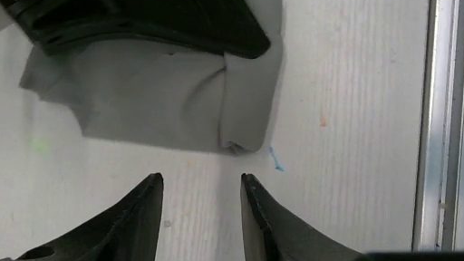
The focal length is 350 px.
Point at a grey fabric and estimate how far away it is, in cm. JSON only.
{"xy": [140, 91], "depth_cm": 22.7}
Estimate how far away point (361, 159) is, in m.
0.208
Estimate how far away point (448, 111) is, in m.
0.199
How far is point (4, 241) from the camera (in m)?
0.241
